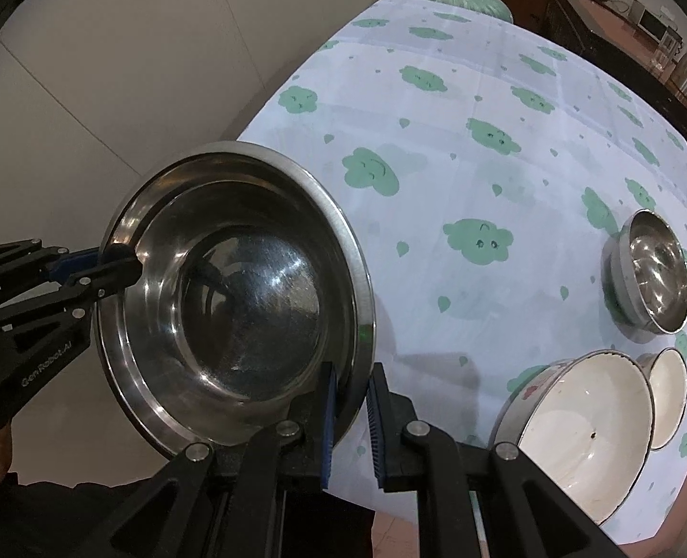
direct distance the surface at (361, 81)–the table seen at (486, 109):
16.3 cm.
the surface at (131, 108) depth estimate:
34.0 cm.
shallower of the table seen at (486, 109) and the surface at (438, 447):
The surface at (438, 447).
